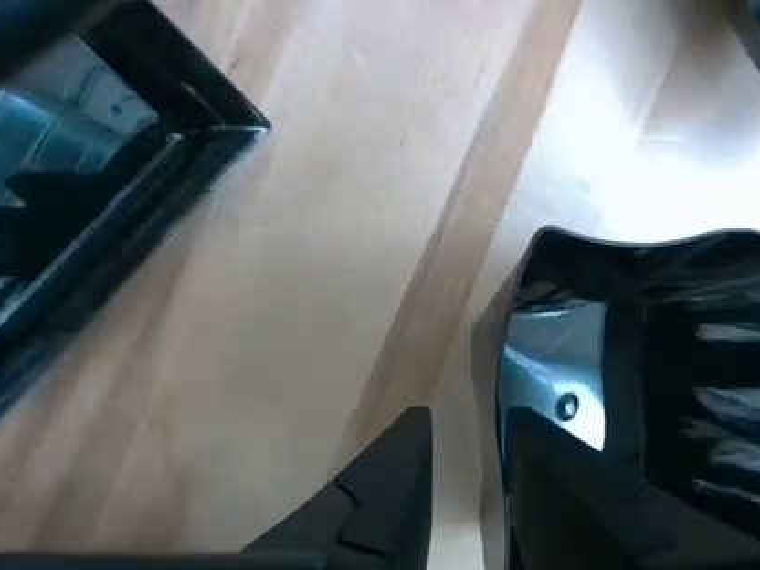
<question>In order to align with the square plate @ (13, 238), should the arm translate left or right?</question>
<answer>left</answer>
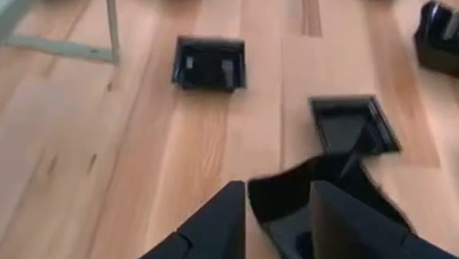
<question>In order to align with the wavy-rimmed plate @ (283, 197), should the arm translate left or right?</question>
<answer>right</answer>
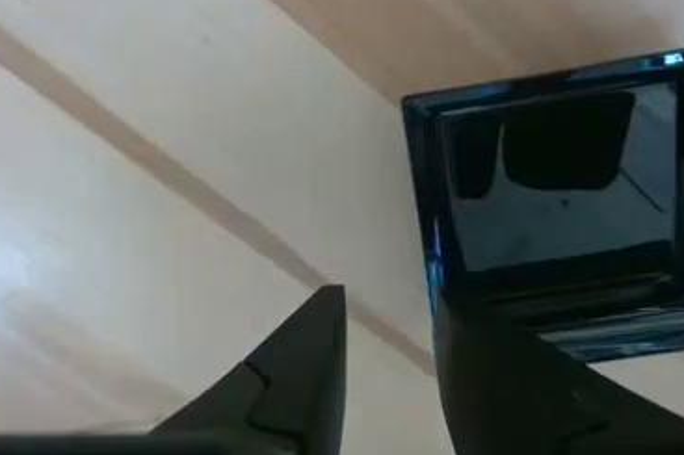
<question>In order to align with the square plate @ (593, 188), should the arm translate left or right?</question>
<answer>right</answer>
